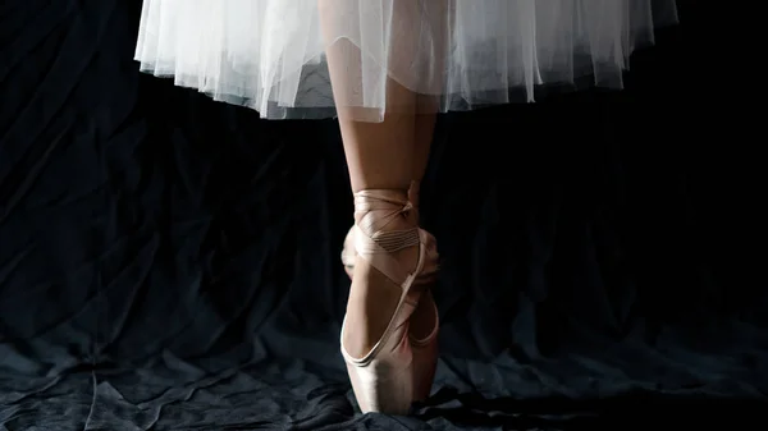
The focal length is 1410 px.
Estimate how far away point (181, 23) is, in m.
1.861
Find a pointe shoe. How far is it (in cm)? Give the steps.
Pixel: (394, 344)
Edges: (387, 191), (387, 411)
Size in the image = 411 - 191 = 220 px
Real size ≈ 28.0 cm
Distance = focal length · real size / size in the image = 1410 · 28.0 / 220 = 179.5 cm
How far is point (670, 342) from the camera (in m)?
2.300
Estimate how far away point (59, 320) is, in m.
2.297
